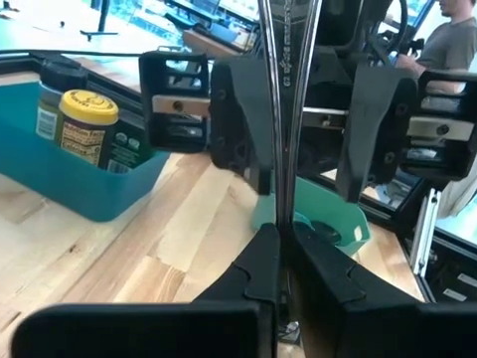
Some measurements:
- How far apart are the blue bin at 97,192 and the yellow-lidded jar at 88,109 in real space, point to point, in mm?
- 77 mm
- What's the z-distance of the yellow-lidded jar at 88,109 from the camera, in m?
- 0.288 m
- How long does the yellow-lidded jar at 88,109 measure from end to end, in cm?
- 6.2 cm
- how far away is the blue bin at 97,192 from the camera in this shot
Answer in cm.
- 30.5 cm
